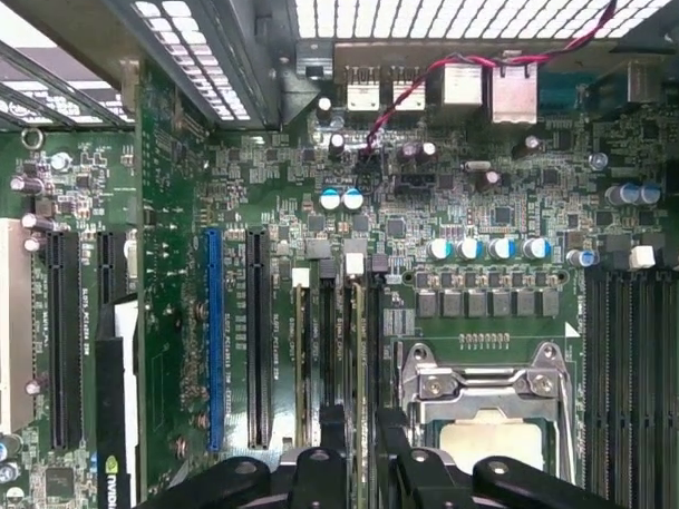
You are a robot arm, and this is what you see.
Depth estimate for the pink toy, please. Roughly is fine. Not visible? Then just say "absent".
absent
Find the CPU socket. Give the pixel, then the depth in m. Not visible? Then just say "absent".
486,389, 0.18 meters
